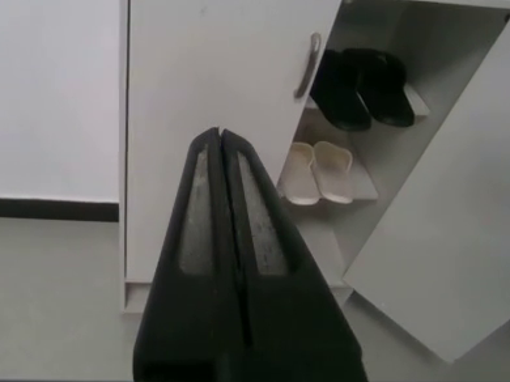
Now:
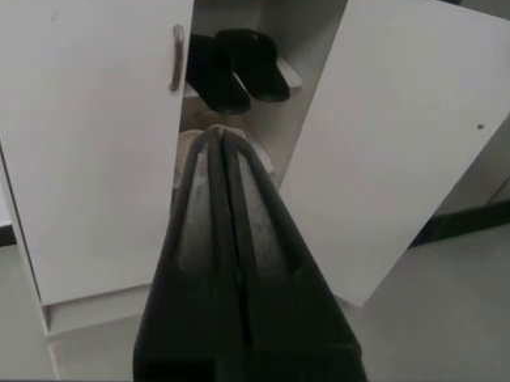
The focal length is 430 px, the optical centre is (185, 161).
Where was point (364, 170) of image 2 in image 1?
[484, 215]
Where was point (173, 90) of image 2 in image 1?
[297, 97]
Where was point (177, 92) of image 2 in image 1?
[300, 100]
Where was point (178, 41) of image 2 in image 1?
[313, 50]
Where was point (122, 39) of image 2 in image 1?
[260, 41]
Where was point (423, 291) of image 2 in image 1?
out of view
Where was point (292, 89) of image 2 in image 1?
[417, 117]
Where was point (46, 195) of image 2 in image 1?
[156, 178]
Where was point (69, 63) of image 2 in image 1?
[207, 56]
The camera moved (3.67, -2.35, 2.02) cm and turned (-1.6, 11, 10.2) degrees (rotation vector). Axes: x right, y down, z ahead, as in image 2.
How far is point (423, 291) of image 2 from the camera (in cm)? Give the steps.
Match in image 1: out of view, so can't triangulate
Depth ≈ 119.0 cm
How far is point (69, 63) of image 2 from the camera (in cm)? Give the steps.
Match in image 1: (207, 56)
Lens distortion: small
Corrected for the turn = (207, 56) rotated by (1.6, -11, -10.2) degrees = (104, 47)
Disparity in x = 104 - 69 = 35 px
Pixels from centre = 104 - 185 = -81 px
Depth = (focal length × move right - pixels from centre × move ahead) / disparity = (430 × 3.67 - (-81) × 2.02) / 35 = (1578.1 - (-163.62)) / 35 = 1741.72 / 35 = 49.8 cm
